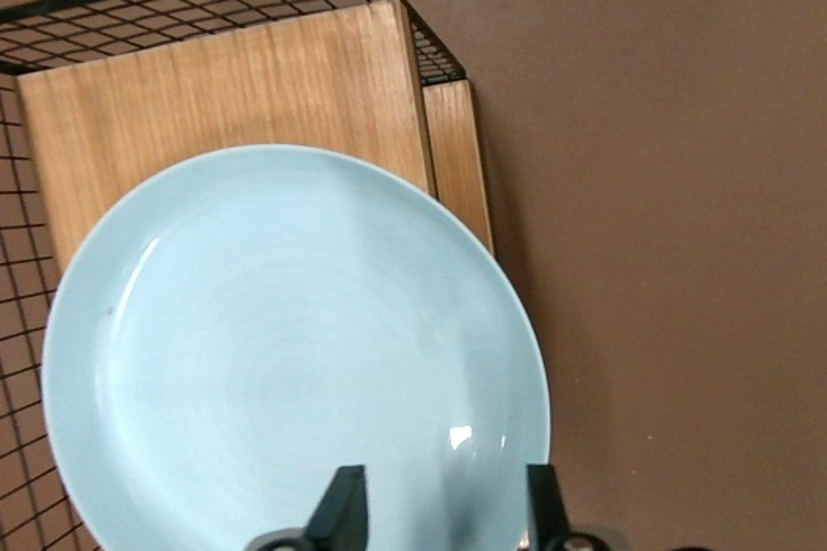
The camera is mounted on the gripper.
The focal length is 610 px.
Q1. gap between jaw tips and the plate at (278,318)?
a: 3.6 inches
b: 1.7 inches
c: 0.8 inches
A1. a: 3.6 inches

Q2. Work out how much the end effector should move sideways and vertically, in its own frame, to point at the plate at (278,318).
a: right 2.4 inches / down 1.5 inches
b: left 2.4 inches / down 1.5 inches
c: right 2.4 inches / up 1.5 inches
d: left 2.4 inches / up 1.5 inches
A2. d: left 2.4 inches / up 1.5 inches

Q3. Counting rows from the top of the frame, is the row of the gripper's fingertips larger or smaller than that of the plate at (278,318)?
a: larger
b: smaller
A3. a: larger

